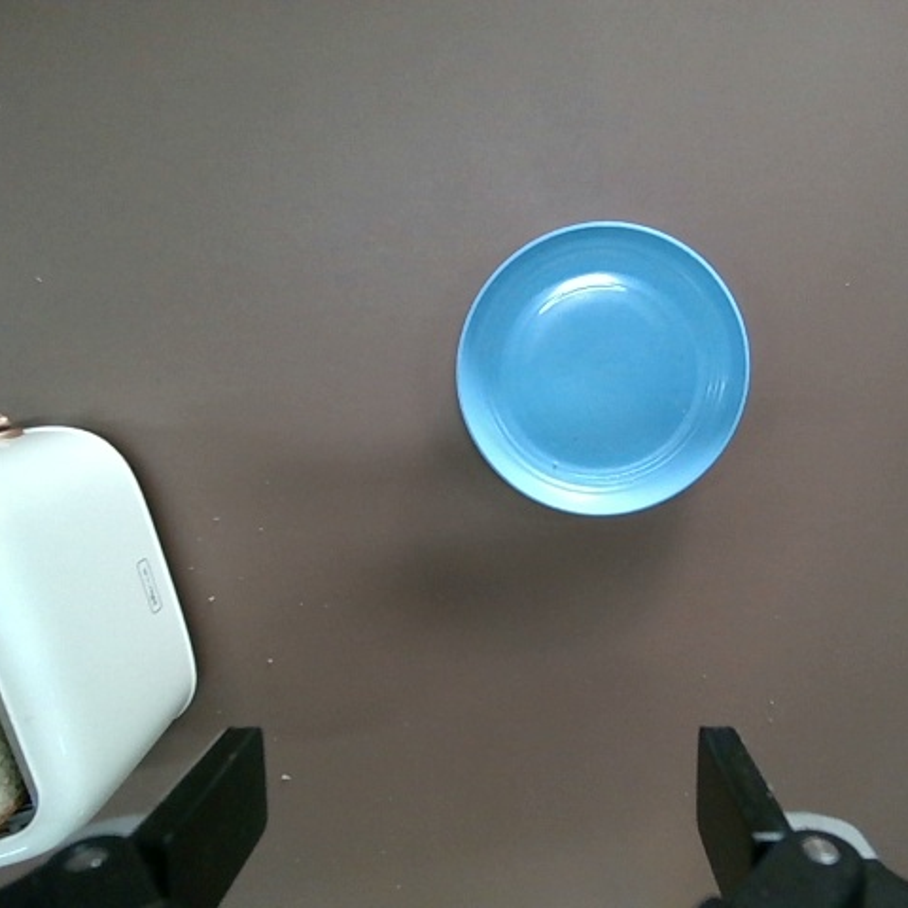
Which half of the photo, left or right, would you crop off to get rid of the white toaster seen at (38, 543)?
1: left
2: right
1
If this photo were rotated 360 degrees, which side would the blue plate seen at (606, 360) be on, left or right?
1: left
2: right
2
